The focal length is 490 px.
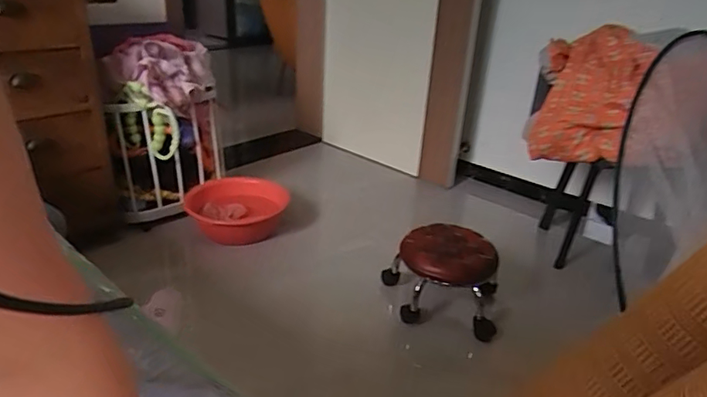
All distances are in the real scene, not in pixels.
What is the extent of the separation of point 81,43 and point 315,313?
1128mm

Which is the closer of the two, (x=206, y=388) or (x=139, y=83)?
(x=206, y=388)

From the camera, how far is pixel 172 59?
172.9cm

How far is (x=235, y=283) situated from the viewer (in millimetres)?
1760

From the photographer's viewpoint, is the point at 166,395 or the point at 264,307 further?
the point at 264,307

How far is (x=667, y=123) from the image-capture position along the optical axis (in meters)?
1.179

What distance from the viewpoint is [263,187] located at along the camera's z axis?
1.906 meters

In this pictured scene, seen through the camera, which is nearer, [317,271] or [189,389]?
[189,389]

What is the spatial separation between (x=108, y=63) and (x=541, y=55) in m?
1.410

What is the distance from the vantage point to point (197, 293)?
1752 mm

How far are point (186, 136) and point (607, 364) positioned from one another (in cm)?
163.8

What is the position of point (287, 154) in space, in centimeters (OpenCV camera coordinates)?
(-36.8, -24.2, 274.1)

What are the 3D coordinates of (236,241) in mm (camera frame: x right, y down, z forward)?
(-424, 155, 1792)

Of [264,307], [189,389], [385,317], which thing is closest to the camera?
[189,389]

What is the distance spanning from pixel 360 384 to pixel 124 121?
119.1 centimetres

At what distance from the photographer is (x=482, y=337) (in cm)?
134.8

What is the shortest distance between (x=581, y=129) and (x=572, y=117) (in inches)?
1.75

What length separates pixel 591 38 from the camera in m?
1.459

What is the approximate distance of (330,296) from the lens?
1.684m

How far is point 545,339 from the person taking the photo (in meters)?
1.331

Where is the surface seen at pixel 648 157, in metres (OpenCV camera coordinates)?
(0.771, -0.108, 1.281)

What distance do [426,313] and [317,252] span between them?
0.542m

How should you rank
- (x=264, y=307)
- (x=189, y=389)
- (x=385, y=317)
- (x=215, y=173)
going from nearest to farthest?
(x=189, y=389) < (x=385, y=317) < (x=264, y=307) < (x=215, y=173)
